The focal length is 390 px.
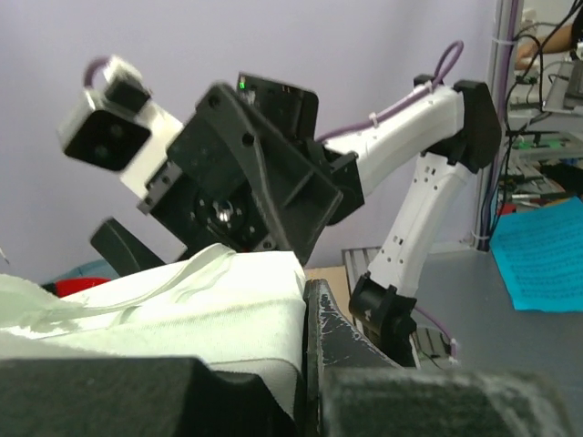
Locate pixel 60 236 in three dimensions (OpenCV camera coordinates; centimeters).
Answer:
(-48.9, 3.8, 87.8)

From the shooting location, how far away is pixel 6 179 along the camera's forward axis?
0.818m

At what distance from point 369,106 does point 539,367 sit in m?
0.512

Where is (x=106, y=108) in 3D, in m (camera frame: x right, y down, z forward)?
(-0.110, -0.066, 0.244)

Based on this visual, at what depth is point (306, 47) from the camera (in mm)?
667

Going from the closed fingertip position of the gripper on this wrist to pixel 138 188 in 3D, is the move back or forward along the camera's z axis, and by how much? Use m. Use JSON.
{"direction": "forward", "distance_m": 0.130}

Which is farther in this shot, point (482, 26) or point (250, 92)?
point (482, 26)

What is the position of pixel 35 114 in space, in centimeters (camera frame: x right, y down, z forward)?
(-45.9, -18.8, 74.9)

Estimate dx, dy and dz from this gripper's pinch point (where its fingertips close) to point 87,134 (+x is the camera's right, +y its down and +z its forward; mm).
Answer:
(-129, -77, 101)

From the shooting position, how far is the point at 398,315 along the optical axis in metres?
0.524

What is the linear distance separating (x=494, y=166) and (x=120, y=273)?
69.6 cm

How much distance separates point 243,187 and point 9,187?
771 millimetres

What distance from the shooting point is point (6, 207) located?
0.850m

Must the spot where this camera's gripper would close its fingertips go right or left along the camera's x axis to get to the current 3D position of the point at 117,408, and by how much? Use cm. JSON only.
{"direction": "left", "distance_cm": 2.1}

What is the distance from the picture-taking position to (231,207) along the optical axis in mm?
269

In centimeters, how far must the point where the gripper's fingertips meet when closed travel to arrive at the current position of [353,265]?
69.8

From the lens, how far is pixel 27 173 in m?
0.809

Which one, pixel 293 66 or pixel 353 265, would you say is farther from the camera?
pixel 353 265

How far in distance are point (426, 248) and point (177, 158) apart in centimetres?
37.6

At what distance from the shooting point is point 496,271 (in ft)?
2.439

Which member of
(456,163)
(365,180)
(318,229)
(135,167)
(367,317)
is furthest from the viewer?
(367,317)

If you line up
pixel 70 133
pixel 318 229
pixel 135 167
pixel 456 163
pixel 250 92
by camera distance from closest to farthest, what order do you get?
pixel 318 229, pixel 70 133, pixel 135 167, pixel 250 92, pixel 456 163

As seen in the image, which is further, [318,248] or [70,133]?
[318,248]

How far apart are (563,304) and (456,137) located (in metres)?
0.404

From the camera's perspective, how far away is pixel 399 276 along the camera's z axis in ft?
1.686

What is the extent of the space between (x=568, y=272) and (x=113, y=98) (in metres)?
0.792

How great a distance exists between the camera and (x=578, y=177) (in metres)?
1.204
